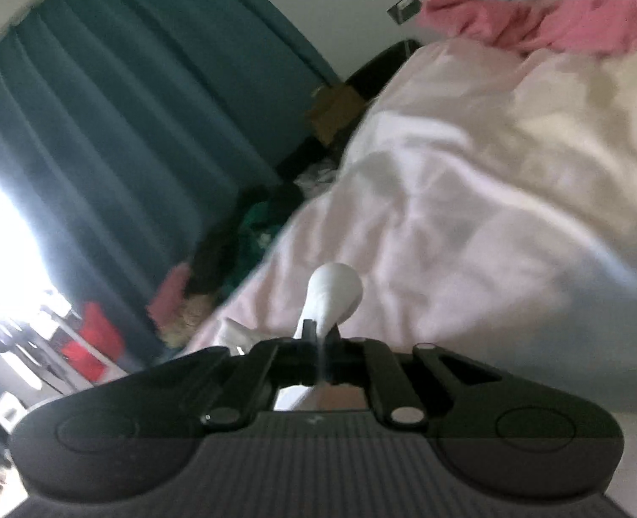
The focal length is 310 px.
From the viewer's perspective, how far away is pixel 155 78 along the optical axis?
45.32 inches

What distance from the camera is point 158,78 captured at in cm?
115.7

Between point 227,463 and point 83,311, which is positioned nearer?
point 227,463

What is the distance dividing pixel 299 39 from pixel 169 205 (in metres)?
1.097

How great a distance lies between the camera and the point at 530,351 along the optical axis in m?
0.127

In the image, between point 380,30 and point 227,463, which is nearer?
point 227,463

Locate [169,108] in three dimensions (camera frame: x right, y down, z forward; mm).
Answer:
(-682, -681, 1207)

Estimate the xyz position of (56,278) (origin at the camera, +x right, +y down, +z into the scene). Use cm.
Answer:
(-101.3, 8.3, 90.6)

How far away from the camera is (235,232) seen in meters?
1.079

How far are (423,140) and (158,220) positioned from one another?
124.7cm

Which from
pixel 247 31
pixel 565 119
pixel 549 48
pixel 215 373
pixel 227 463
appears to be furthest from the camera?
pixel 247 31

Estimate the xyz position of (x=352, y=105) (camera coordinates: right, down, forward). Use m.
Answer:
(0.143, -0.640, 1.203)

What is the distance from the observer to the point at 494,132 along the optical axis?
0.250 meters

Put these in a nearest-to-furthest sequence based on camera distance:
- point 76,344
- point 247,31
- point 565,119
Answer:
point 565,119
point 76,344
point 247,31

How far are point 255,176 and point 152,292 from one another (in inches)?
27.66

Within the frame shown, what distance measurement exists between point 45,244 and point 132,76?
2.874 feet

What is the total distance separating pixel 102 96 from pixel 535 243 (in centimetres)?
162.5

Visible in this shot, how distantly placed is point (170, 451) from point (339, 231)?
0.296 metres

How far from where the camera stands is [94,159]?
1.102 metres

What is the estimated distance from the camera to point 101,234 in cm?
114.5

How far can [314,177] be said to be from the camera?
1071 millimetres

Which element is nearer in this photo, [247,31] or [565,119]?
[565,119]

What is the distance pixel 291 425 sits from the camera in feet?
0.183
